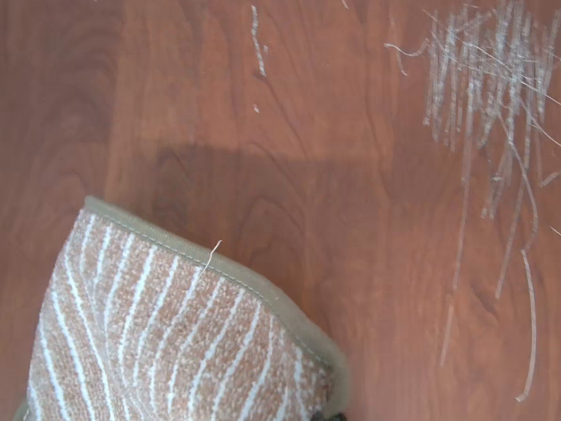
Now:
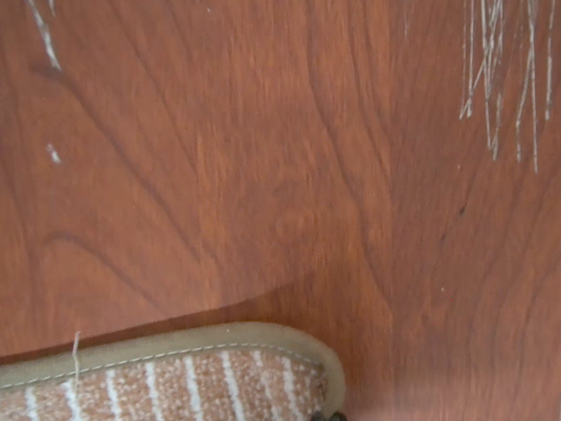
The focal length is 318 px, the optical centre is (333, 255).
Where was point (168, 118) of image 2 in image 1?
[305, 103]
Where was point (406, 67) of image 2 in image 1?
[403, 101]
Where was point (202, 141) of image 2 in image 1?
[318, 115]
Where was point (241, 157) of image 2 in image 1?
[333, 124]
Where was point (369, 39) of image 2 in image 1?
[389, 87]
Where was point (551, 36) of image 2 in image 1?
[461, 99]
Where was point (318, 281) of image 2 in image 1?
[359, 180]
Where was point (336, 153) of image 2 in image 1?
[372, 129]
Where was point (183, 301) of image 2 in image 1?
[301, 179]
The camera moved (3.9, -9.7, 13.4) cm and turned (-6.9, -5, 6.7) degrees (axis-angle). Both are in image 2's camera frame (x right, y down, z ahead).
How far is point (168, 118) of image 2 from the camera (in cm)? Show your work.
In image 1: (305, 103)
Lens distortion: small, but non-square pixels can throw off triangulation
Depth by eye ≈ 10.5 cm
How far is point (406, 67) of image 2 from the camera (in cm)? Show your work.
In image 1: (403, 101)
Lens distortion: small, but non-square pixels can throw off triangulation
Depth by eye ≈ 10.8 cm
